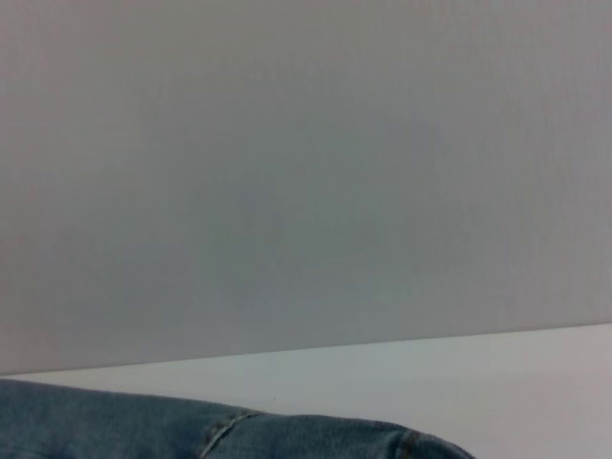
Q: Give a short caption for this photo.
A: Blue denim on a white surface
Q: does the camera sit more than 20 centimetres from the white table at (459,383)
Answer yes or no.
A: Yes.
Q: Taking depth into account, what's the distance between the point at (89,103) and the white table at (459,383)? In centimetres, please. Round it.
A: 29
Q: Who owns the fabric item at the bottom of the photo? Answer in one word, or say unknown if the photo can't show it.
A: Unknown
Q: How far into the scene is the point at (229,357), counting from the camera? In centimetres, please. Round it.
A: 47
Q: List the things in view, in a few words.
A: Blue denim fabric, white surface, grey wall or panel
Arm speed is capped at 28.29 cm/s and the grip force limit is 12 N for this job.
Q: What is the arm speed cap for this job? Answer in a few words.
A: 28.29 cm/s
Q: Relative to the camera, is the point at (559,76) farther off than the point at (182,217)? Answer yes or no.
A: No.
